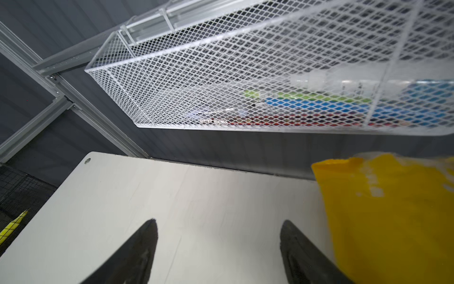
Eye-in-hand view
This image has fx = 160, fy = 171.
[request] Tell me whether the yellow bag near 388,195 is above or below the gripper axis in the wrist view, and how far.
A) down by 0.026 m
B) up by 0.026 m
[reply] B) up by 0.026 m
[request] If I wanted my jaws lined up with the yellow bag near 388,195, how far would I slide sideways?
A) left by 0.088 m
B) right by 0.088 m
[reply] B) right by 0.088 m
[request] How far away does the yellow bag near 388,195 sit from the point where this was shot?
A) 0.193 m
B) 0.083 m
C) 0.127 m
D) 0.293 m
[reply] B) 0.083 m
